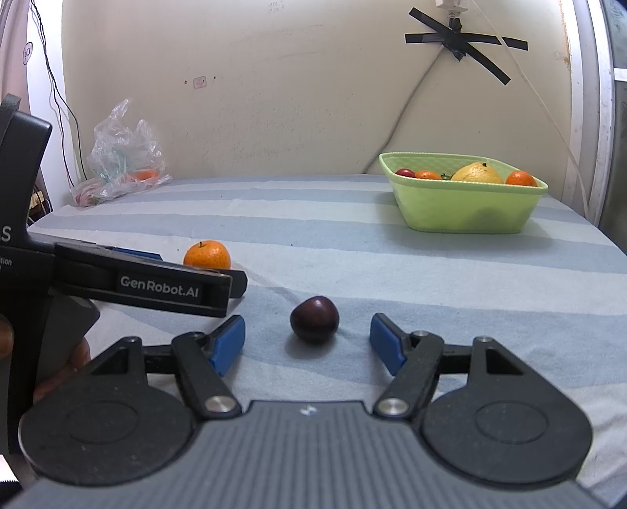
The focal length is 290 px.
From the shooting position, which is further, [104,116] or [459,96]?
[104,116]

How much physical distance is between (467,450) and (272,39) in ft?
1.96

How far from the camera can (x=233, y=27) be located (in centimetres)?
43.5

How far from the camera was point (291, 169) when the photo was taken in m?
0.56

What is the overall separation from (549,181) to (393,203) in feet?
1.24

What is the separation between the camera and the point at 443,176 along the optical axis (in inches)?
14.10

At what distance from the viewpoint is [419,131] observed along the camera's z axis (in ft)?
1.50

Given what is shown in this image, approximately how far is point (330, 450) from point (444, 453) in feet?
0.07

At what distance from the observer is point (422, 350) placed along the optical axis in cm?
8.3

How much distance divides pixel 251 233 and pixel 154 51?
0.57 metres

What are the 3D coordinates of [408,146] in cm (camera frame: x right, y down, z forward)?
(17.9, -19.1, 47.8)

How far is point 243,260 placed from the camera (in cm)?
24.8

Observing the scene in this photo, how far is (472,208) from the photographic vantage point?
0.23 meters

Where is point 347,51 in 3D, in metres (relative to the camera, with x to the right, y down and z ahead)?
(0.069, -0.352, 0.420)

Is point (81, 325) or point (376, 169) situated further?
point (376, 169)

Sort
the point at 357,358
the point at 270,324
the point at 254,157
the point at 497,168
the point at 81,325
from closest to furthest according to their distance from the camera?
1. the point at 81,325
2. the point at 357,358
3. the point at 270,324
4. the point at 497,168
5. the point at 254,157

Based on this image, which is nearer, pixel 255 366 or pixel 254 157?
pixel 255 366

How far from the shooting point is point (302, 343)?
0.16 metres

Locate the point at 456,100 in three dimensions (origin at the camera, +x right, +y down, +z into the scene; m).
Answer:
(0.256, -0.265, 0.408)

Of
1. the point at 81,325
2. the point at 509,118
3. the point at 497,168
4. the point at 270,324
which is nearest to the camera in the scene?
the point at 81,325

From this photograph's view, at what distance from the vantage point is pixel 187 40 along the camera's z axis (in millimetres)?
464

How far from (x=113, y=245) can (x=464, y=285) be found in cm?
37.7

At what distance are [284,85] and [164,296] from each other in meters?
0.49
